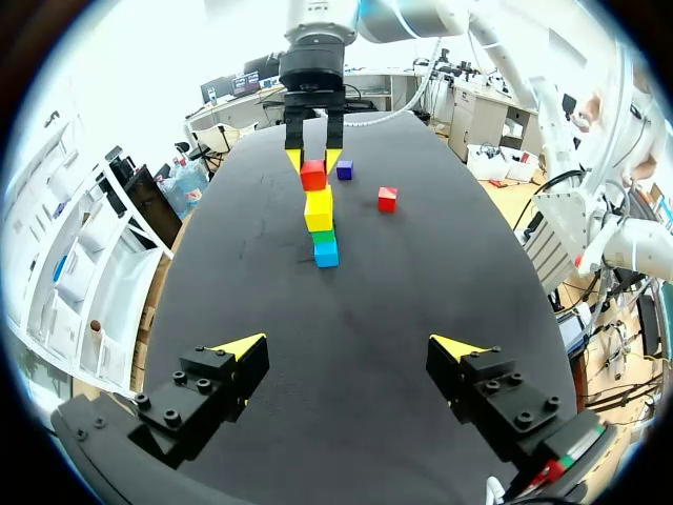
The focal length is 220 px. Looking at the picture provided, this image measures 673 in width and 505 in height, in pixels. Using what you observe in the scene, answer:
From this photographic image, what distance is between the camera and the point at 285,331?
27.0 centimetres

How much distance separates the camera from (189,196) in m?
1.67

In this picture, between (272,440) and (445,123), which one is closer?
(272,440)

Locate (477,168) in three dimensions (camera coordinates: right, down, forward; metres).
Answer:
(1.172, -0.793, 1.619)

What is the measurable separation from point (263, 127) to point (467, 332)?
347.7 cm

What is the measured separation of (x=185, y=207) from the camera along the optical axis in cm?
169.8

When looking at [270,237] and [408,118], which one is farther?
[408,118]

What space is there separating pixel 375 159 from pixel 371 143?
0.09 m

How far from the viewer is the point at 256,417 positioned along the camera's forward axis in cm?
20.4

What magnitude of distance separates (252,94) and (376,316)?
258.9 centimetres

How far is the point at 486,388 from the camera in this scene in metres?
0.06

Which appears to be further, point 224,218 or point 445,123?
point 445,123

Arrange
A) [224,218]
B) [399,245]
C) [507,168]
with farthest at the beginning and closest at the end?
[507,168] > [224,218] > [399,245]

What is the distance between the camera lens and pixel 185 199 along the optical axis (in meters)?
1.67

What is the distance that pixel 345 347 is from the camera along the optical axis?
9.98 inches

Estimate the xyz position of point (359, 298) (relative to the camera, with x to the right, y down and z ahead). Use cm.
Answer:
(1.6, 5.4, 29.1)

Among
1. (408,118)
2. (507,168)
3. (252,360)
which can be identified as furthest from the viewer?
(507,168)

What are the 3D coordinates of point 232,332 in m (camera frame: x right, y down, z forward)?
(-0.161, 0.107, 0.271)

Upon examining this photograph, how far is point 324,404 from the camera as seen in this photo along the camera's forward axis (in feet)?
0.70

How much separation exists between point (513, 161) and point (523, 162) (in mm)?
178

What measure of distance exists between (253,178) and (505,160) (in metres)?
2.13

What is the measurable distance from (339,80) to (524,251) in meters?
0.40

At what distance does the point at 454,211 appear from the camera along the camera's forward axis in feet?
1.23
